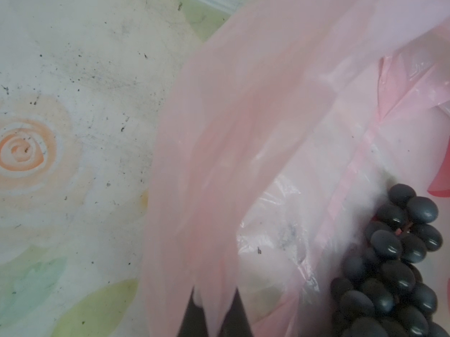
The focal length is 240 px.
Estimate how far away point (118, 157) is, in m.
0.162
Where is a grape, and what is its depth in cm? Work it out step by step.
Pixel: (391, 273)
Edges: (387, 284), (409, 268)
Span in pixels = √((409 - 387)² + (284 - 268)²) = 27 px
Physical span ≈ 1.7 cm
Depth = focal length × physical span / span in pixels = 240 × 1.7 / 27 = 15.1 cm
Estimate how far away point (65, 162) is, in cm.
15.4
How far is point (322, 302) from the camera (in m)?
0.172
